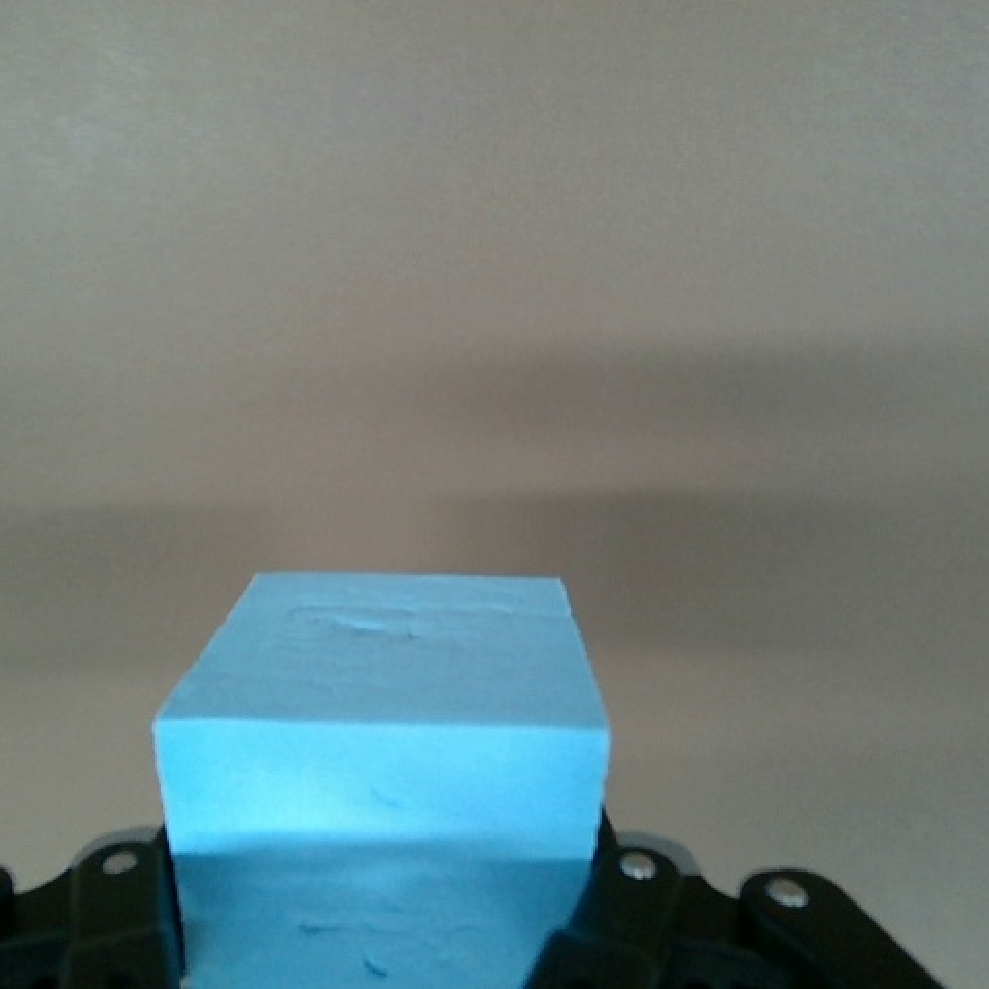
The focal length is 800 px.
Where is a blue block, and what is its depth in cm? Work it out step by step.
Position in the image: (382, 746)
Endpoints: (161, 780), (602, 780)
Size in pixels = 602 - 161 = 441 px
Physical size ≈ 5.9 cm
Distance from the camera = focal length * physical size / size in pixels = 800 * 5.9 / 441 = 10.7 cm
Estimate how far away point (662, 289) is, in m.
0.294
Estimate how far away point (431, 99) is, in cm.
27.3
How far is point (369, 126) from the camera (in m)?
0.275
